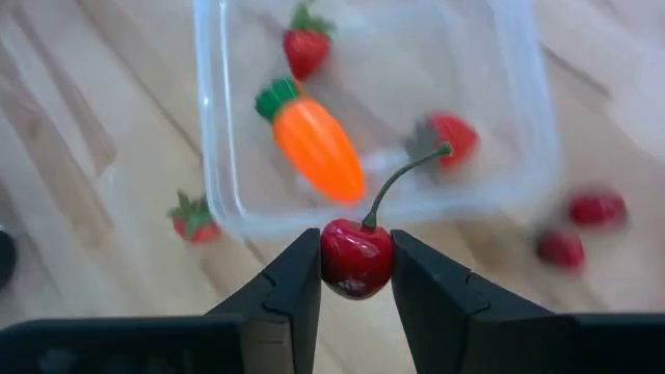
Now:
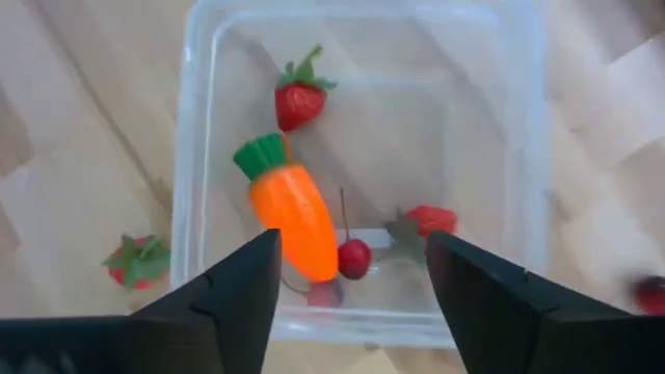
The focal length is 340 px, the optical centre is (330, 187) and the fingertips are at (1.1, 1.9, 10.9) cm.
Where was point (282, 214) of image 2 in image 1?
[302, 143]
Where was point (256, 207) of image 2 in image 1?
[281, 146]
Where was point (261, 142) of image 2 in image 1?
[274, 86]
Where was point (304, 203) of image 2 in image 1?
[321, 129]
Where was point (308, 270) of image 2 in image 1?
[334, 190]
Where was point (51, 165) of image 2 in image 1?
[130, 161]
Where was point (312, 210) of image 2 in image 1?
[329, 133]
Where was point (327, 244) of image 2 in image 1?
[349, 162]
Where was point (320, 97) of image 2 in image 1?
[323, 38]
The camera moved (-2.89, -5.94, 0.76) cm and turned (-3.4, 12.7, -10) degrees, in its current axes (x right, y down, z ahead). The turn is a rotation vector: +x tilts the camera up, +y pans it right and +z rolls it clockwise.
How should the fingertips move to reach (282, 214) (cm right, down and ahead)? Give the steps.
Match in image 1: (302, 143)
Lens distortion: small
Without the rotation = (302, 143) rotated by (3.4, -12.7, 10) degrees = (234, 109)
Disparity in y = 109 - 214 = -105 px
Pixels from centre = 109 - 187 = -78 px
Depth = (focal length * move down - pixels from centre * move ahead) / disparity = (340 * (-5.94) - (-78) * 0.76) / (-105) = (-2019.6 - (-59.28)) / (-105) = -1960.32 / (-105) = 18.7 cm
Right of the camera = (x - centre x) * depth / focal length = (282 - 330) * 18.7 / 340 = -2.6 cm
Down from the camera = (y - centre y) * depth / focal length = (214 - 187) * 18.7 / 340 = 1.5 cm
Offset = (right, down, depth) - fingertips = (-2.6, 1.5, 18.7) - (1.1, 1.9, 10.9) = (-3.7, -0.4, 7.8) cm
Between the fingers? no
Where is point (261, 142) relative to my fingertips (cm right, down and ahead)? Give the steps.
Match in image 1: (274, 86)
Lens distortion: small
Without the rotation = (274, 86) rotated by (3.4, -12.7, 10) degrees = (213, 41)
Disparity in y = 41 - 142 = -101 px
Pixels from centre = 41 - 187 = -146 px
Depth = (focal length * move down - pixels from centre * move ahead) / disparity = (340 * (-5.94) - (-146) * 0.76) / (-101) = (-2019.6 - (-110.96)) / (-101) = -1908.64 / (-101) = 18.9 cm
Right of the camera = (x - centre x) * depth / focal length = (261 - 330) * 18.9 / 340 = -3.8 cm
Down from the camera = (y - centre y) * depth / focal length = (142 - 187) * 18.9 / 340 = -2.5 cm
Offset = (right, down, depth) - fingertips = (-3.8, -2.5, 18.9) - (1.1, 1.9, 10.9) = (-4.9, -4.4, 8.0) cm
Between the fingers? no
